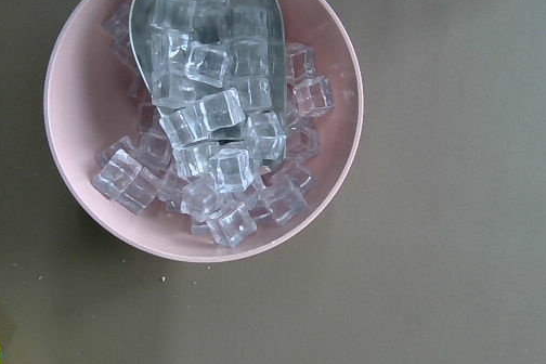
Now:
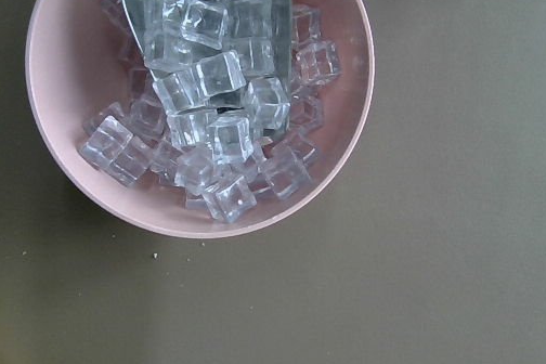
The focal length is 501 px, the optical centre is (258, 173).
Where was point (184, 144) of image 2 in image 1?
[189, 175]
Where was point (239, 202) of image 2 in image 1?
[241, 227]
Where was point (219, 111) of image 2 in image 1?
[221, 143]
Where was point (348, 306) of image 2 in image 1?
[348, 325]
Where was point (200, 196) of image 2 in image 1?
[204, 223]
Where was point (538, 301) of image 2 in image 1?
[533, 319]
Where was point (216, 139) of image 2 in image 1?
[218, 169]
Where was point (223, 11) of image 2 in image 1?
[223, 53]
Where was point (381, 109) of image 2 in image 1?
[375, 137]
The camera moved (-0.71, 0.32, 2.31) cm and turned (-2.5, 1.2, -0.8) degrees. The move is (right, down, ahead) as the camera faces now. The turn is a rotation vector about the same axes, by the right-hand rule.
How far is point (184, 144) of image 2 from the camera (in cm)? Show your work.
Same point in image 1: (189, 175)
Lens distortion: small
With the camera's turn undone = (189, 175) rotated by (2.5, -1.2, 0.8) degrees = (178, 152)
Shift in y = 152 - 144 = 8 px, too small to triangulate
Depth by eye: about 30.4 cm
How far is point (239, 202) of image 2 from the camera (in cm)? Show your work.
Same point in image 1: (241, 227)
Lens distortion: small
With the camera's turn undone = (241, 227) rotated by (2.5, -1.2, 0.8) degrees = (230, 205)
Shift in x = 230 - 239 = -9 px, too small to triangulate
Depth by eye: about 31.1 cm
